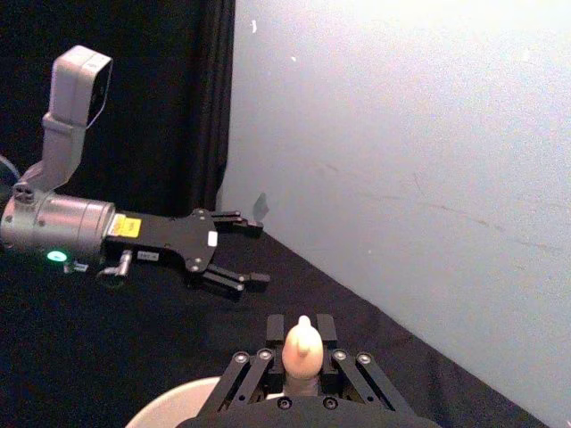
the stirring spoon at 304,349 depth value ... 5.0 inches
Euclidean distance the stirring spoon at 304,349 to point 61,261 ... 10.6 inches
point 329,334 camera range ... 5.7 inches
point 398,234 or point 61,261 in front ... Point 61,261
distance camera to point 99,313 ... 16.7 inches
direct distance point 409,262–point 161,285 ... 13.9 inches
